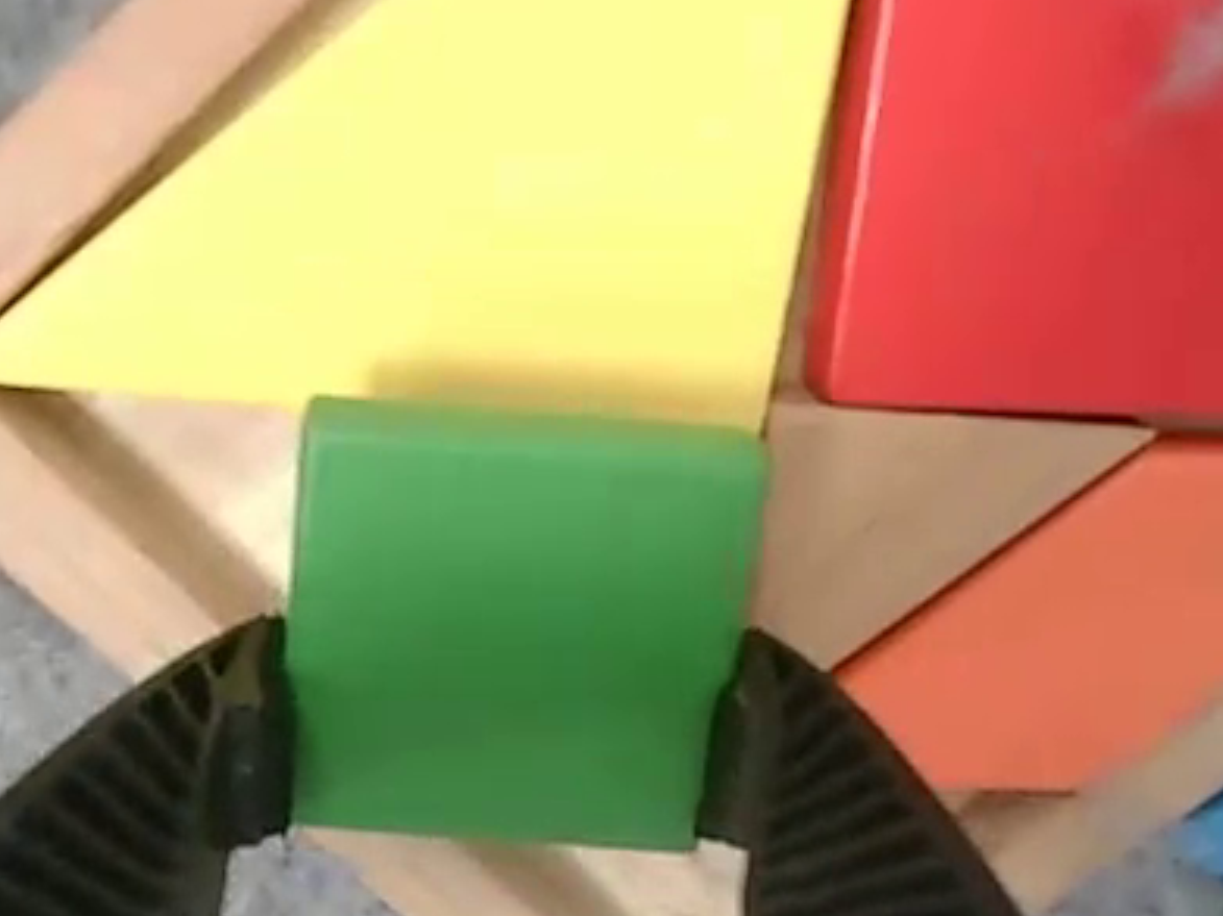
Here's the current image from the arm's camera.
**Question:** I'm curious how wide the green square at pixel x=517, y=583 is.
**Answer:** 3.5 centimetres.

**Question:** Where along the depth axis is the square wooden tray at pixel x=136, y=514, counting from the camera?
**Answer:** 12.7 centimetres.

